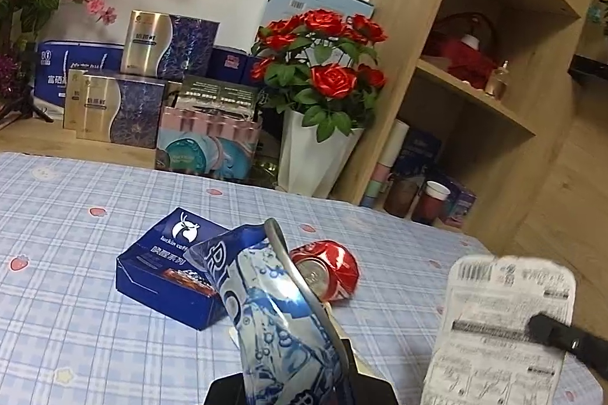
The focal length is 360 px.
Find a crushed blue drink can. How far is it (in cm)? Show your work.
Position in the image: (293, 354)
Edges: (243, 364), (336, 332)
Apparent size = √((336 - 243)² + (364 - 332)²) = 98 px
Physical size ≈ 2.5 cm
Distance from the camera = focal length · physical size / apparent size = 360 · 2.5 / 98 = 9.2 cm
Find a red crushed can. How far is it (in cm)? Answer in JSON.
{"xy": [329, 267], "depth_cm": 42.8}
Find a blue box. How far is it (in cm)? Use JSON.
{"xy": [60, 56], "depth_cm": 67.8}
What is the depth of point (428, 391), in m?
0.26
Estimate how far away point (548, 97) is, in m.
0.70
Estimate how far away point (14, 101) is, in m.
0.69
